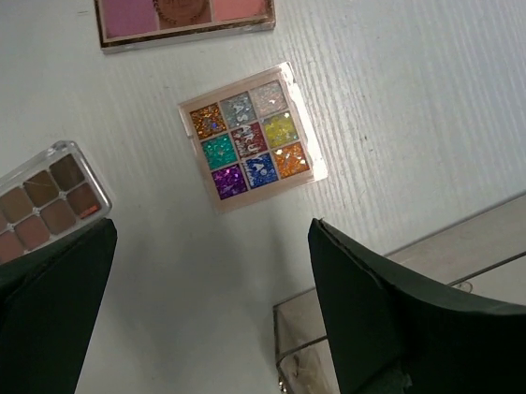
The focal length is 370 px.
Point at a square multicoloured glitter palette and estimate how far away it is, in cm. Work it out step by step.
Pixel: (250, 130)
Edge pixels: (197, 157), (309, 118)
Span in pixels = sqrt((309 - 197)^2 + (157 - 118)^2) = 119 px
Actual span ≈ 7.1 cm
Depth = focal length * actual span / span in pixels = 370 * 7.1 / 119 = 22.1 cm
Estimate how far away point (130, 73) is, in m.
0.23
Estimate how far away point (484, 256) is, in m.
0.21
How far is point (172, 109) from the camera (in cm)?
22.5
